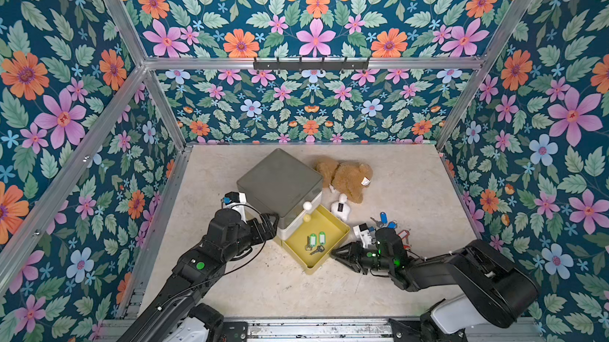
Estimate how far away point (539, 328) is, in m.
0.766
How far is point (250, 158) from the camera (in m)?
1.172
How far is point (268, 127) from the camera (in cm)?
119.9
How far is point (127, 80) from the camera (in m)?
0.877
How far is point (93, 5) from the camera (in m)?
0.751
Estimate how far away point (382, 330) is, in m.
0.766
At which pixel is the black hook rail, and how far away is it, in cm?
(278, 66), 94.0 cm
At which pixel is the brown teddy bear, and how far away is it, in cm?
(348, 178), 97.0 cm
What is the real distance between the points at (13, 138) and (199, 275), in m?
0.470
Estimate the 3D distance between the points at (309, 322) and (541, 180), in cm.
77.6
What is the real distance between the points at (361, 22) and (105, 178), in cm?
92.2
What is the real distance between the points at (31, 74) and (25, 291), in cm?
46.0
